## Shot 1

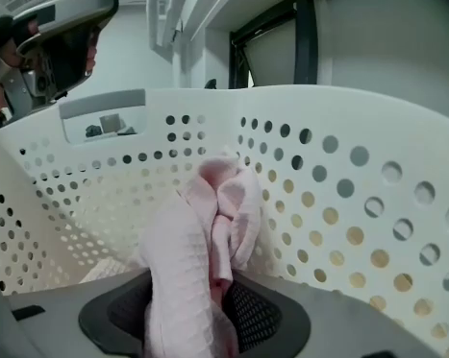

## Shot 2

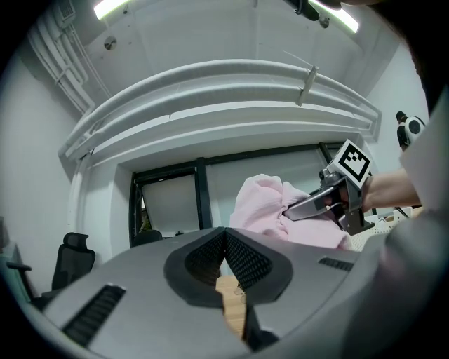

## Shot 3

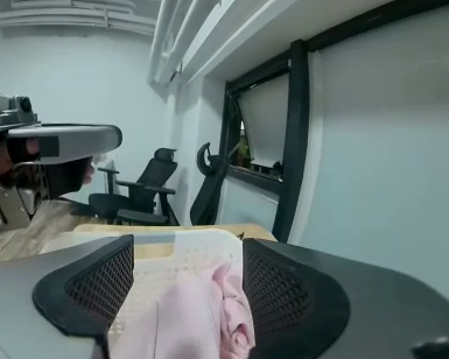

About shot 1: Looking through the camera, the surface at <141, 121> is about seven feet away.
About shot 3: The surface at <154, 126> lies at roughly eight feet from the camera.
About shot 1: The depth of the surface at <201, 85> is five feet.
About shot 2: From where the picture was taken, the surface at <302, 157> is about four feet away.
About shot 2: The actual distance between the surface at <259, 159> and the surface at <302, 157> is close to two feet.
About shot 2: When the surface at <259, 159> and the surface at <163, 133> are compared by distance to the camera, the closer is the surface at <163, 133>.
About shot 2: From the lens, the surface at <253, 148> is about four feet away.
